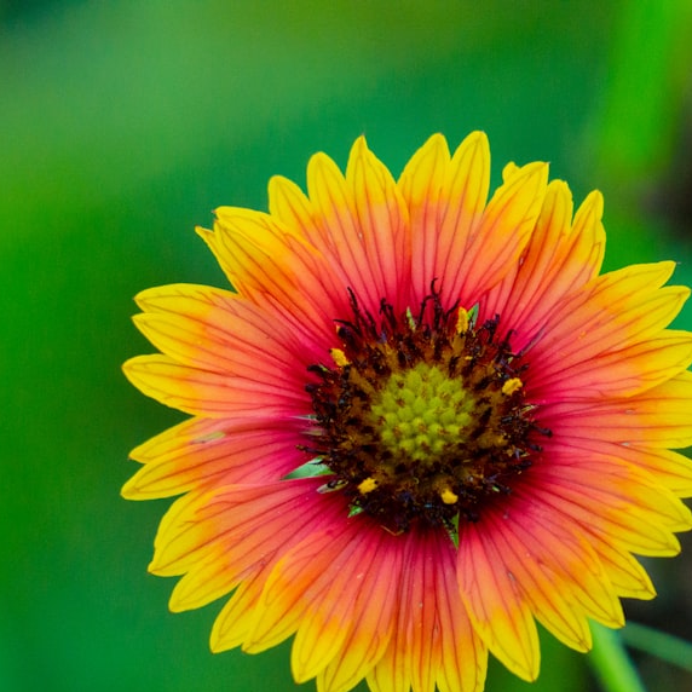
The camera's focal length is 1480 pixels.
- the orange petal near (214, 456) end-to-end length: 0.017 meters.
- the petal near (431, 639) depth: 0.136 meters.
